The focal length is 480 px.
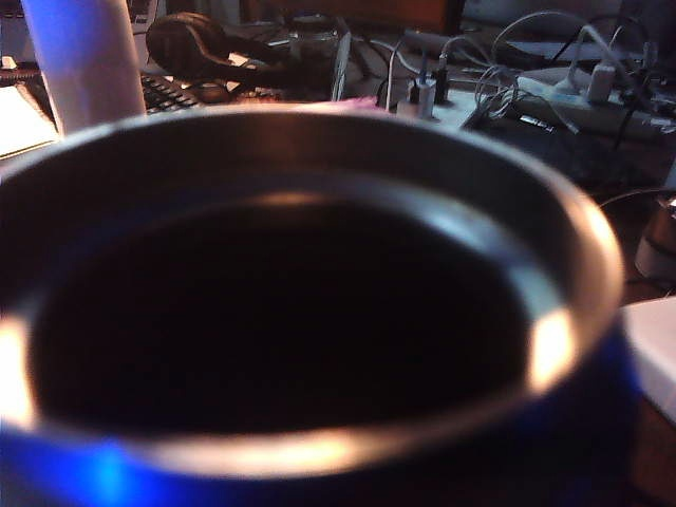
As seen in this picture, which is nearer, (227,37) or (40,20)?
(40,20)

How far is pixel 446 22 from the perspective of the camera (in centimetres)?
46.7

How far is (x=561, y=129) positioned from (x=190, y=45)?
0.544 metres

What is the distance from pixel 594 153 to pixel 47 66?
1.622 feet

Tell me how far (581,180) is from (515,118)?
0.266 metres

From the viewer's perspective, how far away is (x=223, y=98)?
0.663 meters

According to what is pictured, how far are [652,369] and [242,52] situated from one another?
72.9 centimetres

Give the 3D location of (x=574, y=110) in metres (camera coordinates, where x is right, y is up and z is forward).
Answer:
(0.316, 0.194, 0.663)

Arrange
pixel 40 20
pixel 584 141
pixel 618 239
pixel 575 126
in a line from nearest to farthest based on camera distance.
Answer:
pixel 40 20, pixel 618 239, pixel 584 141, pixel 575 126

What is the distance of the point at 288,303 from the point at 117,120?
0.927 feet

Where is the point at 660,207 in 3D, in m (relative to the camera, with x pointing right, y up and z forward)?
(0.229, 0.032, 0.348)

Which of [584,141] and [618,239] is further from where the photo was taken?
[584,141]

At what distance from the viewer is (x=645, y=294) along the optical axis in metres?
0.348

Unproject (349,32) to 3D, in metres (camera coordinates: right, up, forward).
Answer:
(0.008, 0.351, 0.770)

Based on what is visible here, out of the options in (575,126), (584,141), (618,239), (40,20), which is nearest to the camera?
(40,20)

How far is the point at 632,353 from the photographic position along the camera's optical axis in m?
0.274

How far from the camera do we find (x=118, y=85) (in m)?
0.356

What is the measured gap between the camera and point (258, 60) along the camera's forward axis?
779 millimetres

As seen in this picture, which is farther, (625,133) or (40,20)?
(625,133)

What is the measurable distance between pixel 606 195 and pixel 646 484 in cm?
28.7

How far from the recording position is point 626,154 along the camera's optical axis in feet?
1.961

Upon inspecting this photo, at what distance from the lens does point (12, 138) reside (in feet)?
1.845

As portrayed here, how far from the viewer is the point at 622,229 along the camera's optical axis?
1.410 feet
